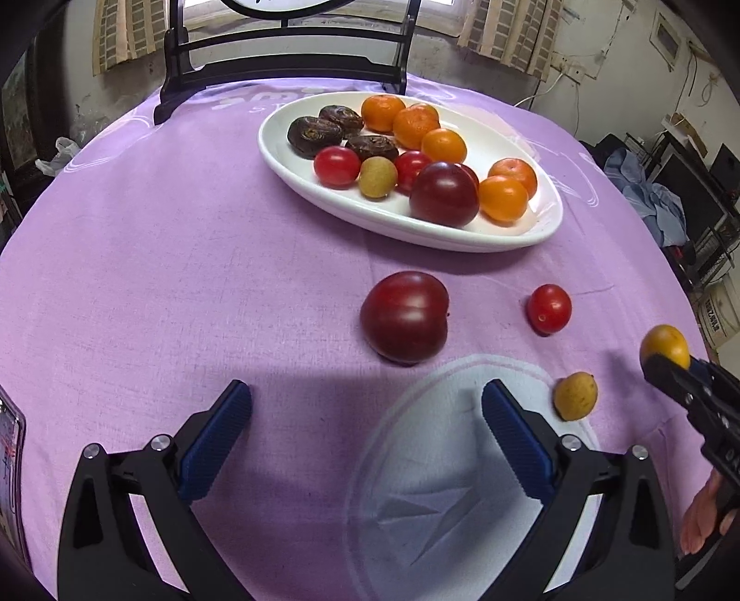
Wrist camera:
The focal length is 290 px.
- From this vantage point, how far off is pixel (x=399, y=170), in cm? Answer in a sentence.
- From where the picture was taken, pixel (x=399, y=170) is about 17.6 cm away.
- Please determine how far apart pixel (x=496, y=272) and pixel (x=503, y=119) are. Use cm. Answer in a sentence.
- Pixel (x=503, y=119) lies at a distance from pixel (x=496, y=272) of about 34.6 cm.
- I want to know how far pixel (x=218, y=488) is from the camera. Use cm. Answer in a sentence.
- Pixel (x=218, y=488) has a depth from the camera of 8.7 cm.
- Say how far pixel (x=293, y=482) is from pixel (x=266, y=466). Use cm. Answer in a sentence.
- Measured point to point, pixel (x=293, y=482) and pixel (x=266, y=466) are 1.3 cm apart.
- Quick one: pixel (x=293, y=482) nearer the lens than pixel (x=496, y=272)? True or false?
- True.
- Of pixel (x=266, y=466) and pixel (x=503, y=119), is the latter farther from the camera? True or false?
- True.
